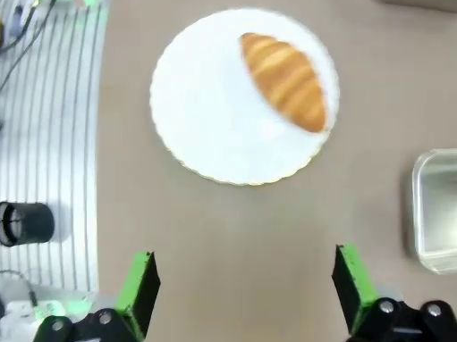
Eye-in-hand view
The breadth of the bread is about 7 centimeters.
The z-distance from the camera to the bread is 33 centimeters.
